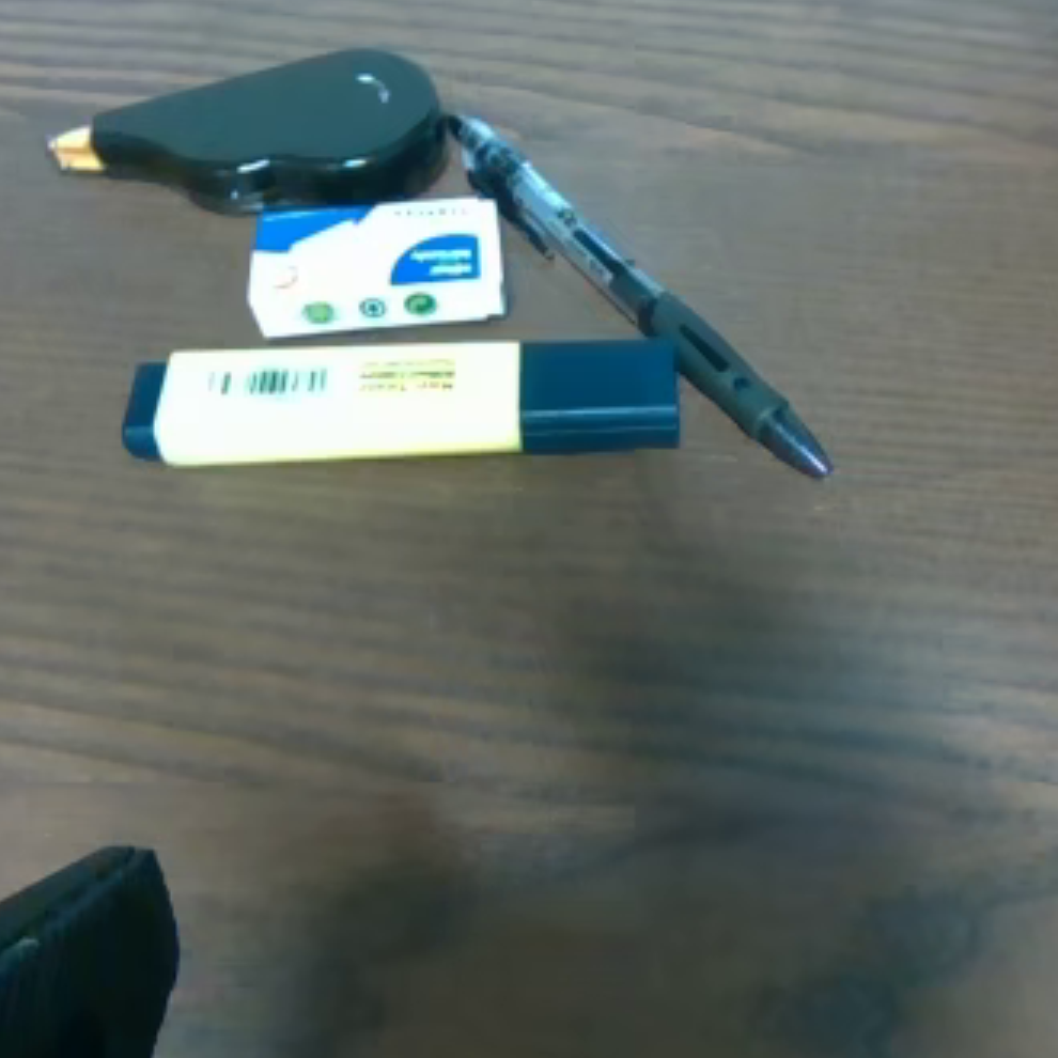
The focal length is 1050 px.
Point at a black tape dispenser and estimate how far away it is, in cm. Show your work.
Position in the image: (309, 133)
Edges: (52, 153), (442, 118)
Apparent size = √((442 - 52)² + (153 - 118)²) = 392 px
True size ≈ 10.0 cm
Distance = focal length · true size / apparent size = 1050 · 10.0 / 392 = 26.8 cm
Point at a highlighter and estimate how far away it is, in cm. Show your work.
Position in the image: (309, 405)
Edges: (128, 409), (673, 393)
Apparent size = √((673 - 128)² + (409 - 393)²) = 545 px
True size ≈ 11.3 cm
Distance = focal length · true size / apparent size = 1050 · 11.3 / 545 = 21.8 cm
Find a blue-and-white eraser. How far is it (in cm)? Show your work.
Position in the image: (360, 267)
Edges: (252, 276), (498, 255)
Apparent size = √((498 - 252)² + (276 - 255)²) = 247 px
True size ≈ 5.5 cm
Distance = focal length · true size / apparent size = 1050 · 5.5 / 247 = 23.4 cm
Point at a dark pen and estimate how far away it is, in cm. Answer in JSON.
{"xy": [511, 184], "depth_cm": 25.9}
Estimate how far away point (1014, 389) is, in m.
0.24
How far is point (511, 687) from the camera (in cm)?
20.0
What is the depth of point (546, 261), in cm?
25.6
